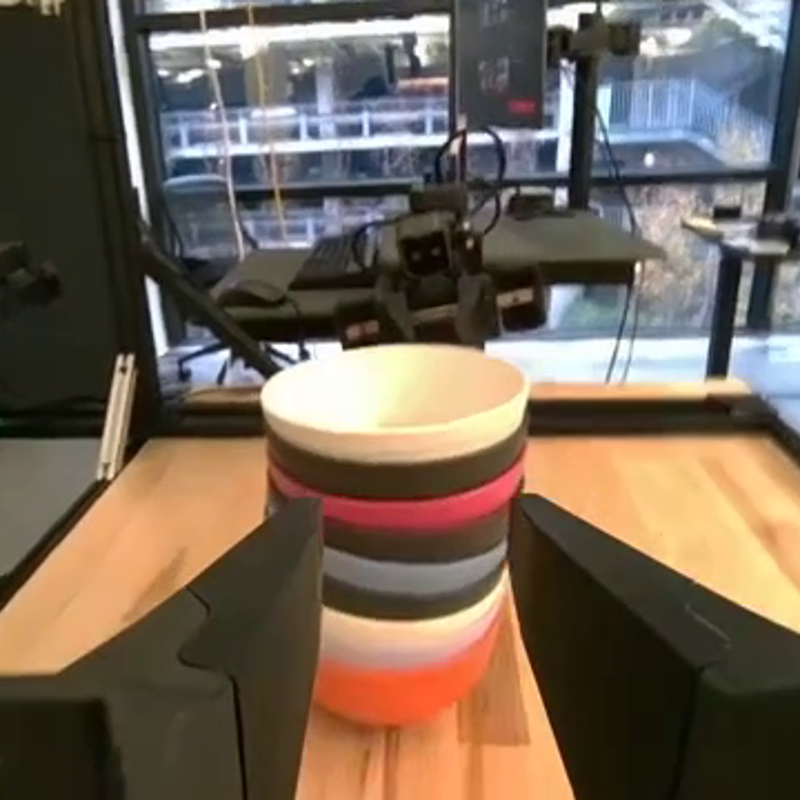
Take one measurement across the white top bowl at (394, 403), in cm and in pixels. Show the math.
True size ~ 13.9 cm
Opposite edges: (263, 404), (525, 404)
Size in the image = 525 - 263 = 262 px
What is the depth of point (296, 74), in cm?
353.7
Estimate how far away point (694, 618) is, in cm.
6.7
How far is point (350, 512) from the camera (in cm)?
36.1
